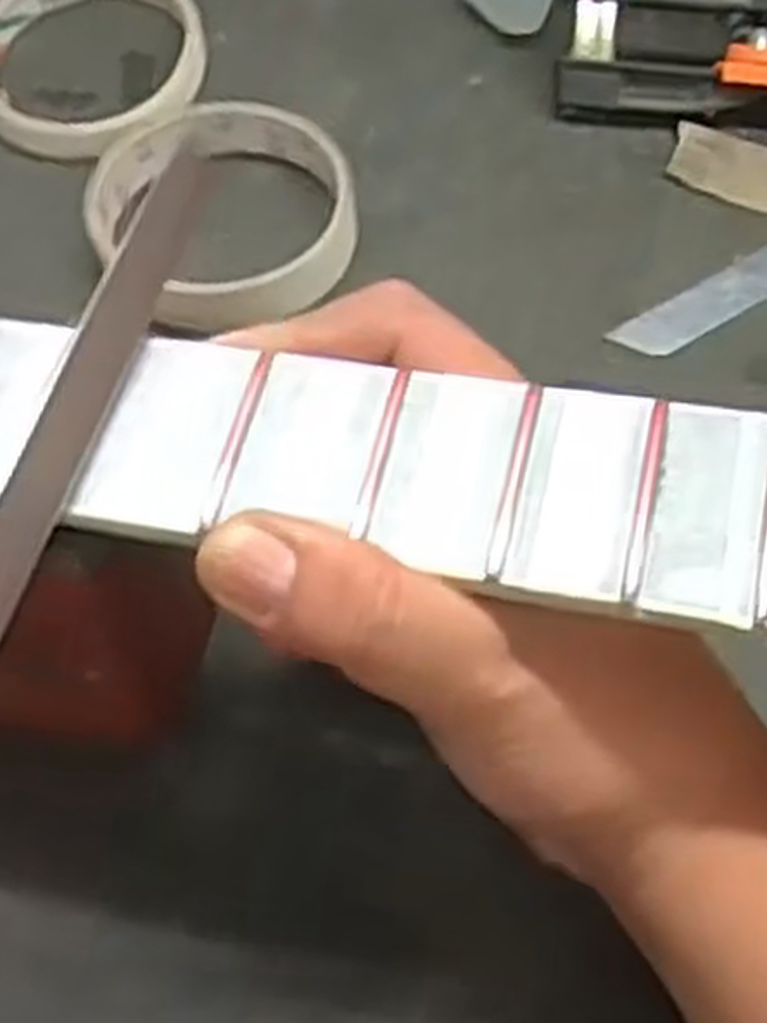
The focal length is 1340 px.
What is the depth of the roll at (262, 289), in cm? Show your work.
Opposite edges: (83, 216), (357, 216)
Physical span ≈ 8.9 cm
Apparent span = 357 - 83 = 274 px
Depth = focal length · physical span / apparent span = 1340 · 8.9 / 274 = 43.5 cm
